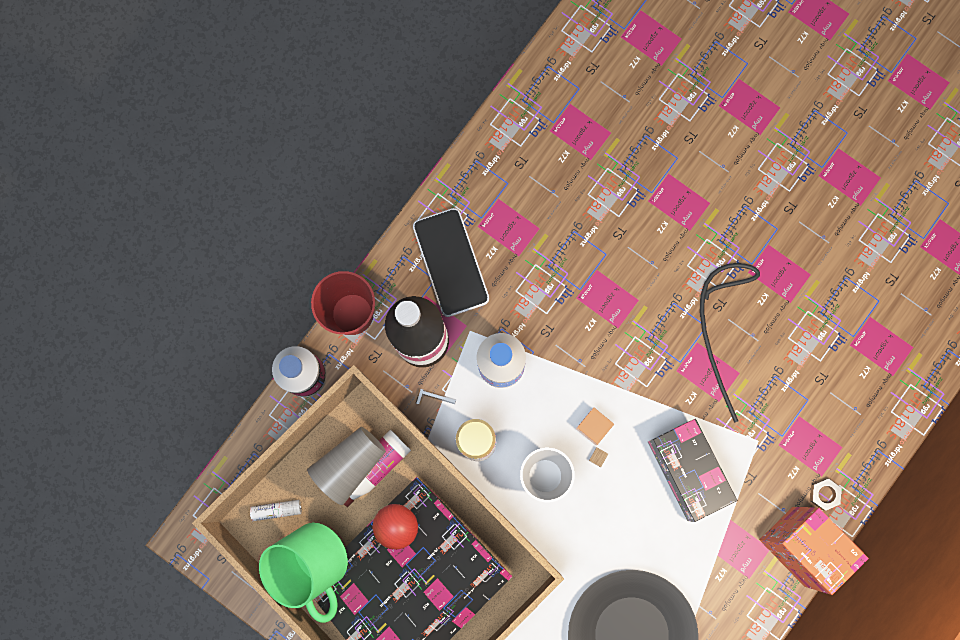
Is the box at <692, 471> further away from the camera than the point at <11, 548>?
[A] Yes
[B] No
B
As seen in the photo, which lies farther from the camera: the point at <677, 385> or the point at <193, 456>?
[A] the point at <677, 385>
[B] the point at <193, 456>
B
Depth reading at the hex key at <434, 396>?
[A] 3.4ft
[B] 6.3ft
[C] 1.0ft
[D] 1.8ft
B
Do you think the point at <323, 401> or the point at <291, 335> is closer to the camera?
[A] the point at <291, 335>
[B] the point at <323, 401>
B
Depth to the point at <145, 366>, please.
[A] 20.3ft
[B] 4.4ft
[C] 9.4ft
C
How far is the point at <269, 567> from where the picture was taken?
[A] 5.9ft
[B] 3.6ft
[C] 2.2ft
A
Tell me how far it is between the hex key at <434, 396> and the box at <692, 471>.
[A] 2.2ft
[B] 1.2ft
B
